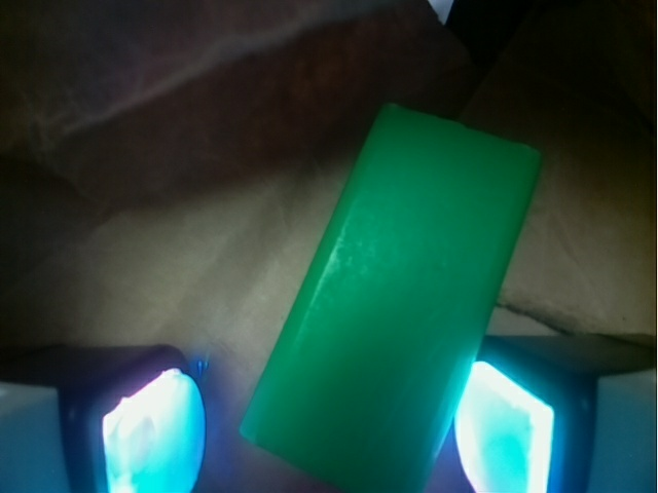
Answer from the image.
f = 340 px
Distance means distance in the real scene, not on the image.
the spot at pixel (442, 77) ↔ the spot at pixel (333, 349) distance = 8.2 cm
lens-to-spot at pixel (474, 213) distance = 6.7 cm
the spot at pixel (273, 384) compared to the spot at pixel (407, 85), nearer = The spot at pixel (273, 384)
